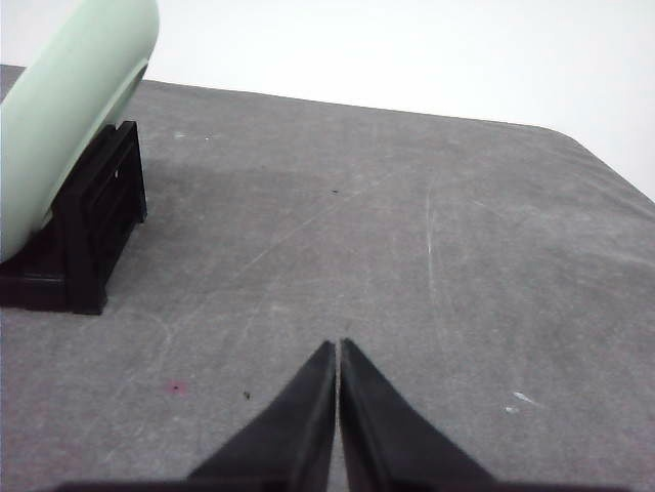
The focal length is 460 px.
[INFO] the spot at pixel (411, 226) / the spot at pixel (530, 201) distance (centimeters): 16.5
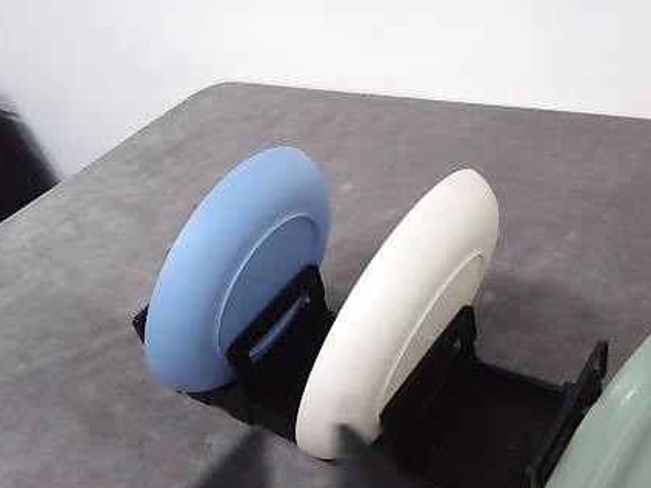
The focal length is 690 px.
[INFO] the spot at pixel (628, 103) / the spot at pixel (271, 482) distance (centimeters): 53.2
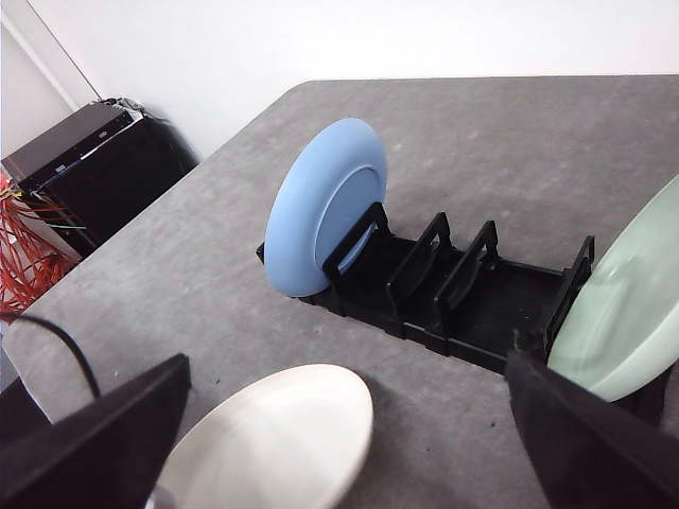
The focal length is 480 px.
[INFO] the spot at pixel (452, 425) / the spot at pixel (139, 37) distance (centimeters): 147.2
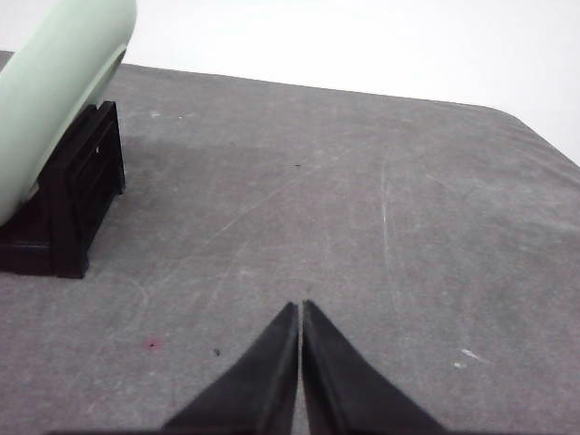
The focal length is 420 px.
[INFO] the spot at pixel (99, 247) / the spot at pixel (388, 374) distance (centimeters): 21.8
